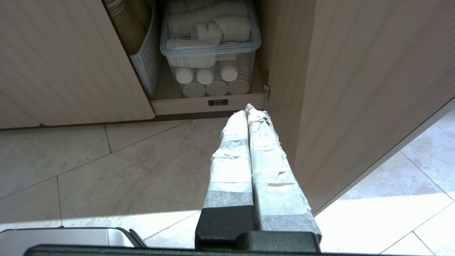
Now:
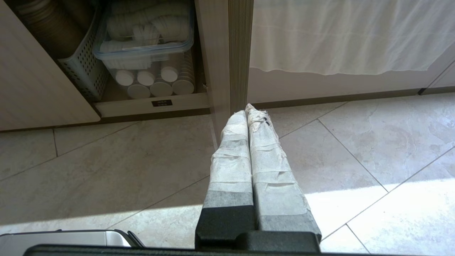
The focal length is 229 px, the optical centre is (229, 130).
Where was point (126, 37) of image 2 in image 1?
[184, 35]
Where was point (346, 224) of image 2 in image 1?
[413, 231]
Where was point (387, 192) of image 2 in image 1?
[452, 200]
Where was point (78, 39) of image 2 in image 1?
[141, 36]
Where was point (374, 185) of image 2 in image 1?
[437, 193]
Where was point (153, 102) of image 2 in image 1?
[209, 101]
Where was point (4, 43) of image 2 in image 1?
[86, 39]
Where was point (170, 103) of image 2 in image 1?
[226, 102]
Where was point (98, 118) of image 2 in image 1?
[152, 116]
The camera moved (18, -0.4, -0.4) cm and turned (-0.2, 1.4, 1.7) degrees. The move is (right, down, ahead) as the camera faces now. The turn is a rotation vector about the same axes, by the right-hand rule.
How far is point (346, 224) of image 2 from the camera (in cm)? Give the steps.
Same point in image 1: (413, 231)
Lens distortion: small
Without the rotation = (413, 231) rotated by (0.2, -1.4, -1.7) degrees = (407, 223)
Disparity in x = 407 - 346 = 61 px
Pixels from centre = 407 - 229 = 178 px
Depth = (focal length * move right - pixels from centre * move ahead) / disparity = (229 * 18 - 178 * (-0.4)) / 61 = (4122 - (-71.2)) / 61 = 4193.2 / 61 = 68.7 cm
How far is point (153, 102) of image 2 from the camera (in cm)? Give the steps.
Same point in image 1: (209, 101)
Lens distortion: small
Without the rotation = (209, 101) rotated by (0.2, -1.4, -1.7) degrees = (202, 101)
Disparity in x = 202 - 153 = 49 px
Pixels from centre = 202 - 229 = -27 px
Depth = (focal length * move right - pixels from centre * move ahead) / disparity = (229 * 18 - (-27) * (-0.4)) / 49 = (4122 - 10.8) / 49 = 4111.2 / 49 = 83.9 cm
